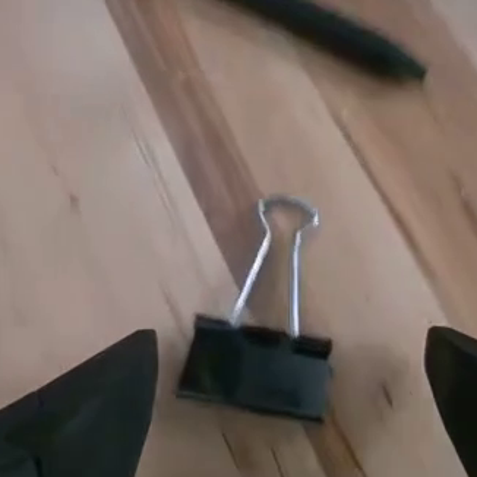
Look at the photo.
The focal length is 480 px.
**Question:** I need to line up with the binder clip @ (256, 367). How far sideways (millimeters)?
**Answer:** left: 10 mm

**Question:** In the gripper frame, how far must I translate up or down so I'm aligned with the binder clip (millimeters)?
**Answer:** down: 5 mm

